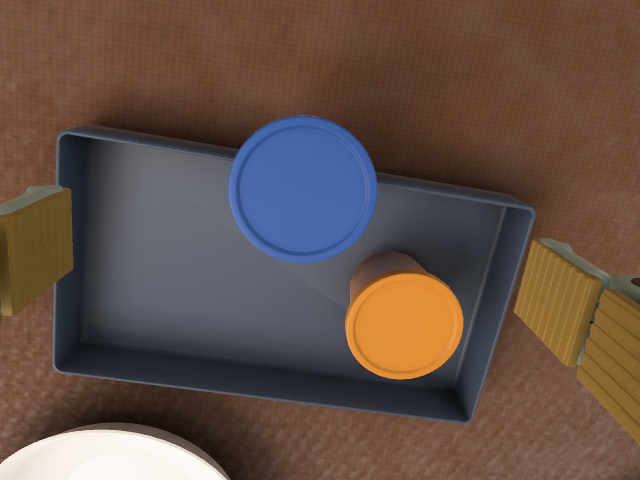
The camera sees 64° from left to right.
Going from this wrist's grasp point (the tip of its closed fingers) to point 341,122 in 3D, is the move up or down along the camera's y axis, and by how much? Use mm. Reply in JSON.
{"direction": "up", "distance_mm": 101}

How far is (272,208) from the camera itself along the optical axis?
0.997 ft

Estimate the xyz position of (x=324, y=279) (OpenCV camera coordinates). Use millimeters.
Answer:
(4, 35, 454)

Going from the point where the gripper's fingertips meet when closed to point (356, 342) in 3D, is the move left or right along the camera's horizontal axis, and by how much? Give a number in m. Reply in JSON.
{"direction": "right", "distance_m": 0.033}

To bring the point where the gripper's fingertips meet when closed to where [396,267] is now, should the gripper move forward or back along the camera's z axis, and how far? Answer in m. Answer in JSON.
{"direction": "forward", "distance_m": 0.195}

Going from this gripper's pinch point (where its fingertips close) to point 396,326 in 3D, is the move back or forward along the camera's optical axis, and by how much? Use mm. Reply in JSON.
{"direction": "forward", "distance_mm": 182}

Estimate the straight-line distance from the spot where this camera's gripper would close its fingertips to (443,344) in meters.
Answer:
0.23

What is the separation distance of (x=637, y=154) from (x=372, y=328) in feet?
0.90

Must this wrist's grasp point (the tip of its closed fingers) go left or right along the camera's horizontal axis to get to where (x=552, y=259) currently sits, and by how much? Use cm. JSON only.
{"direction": "right", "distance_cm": 9.0}

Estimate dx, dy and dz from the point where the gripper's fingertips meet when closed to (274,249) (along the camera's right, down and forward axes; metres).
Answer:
(-0.022, 0.001, 0.110)

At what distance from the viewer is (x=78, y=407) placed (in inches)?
19.20

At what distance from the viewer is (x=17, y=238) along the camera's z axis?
15.4cm

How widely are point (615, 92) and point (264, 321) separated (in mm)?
354

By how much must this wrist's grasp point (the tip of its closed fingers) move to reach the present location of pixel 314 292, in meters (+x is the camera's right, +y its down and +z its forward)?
(0.001, 0.042, 0.257)

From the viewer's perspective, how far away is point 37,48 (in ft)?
1.28

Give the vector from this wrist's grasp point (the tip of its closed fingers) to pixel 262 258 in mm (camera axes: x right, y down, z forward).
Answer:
(-44, 11, 246)

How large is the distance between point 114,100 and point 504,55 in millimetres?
311

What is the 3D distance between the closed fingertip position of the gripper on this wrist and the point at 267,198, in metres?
0.11

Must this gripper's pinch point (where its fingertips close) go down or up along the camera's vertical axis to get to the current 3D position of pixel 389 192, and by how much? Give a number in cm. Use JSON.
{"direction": "up", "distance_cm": 4.5}

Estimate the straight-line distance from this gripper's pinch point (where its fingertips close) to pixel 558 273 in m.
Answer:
0.09
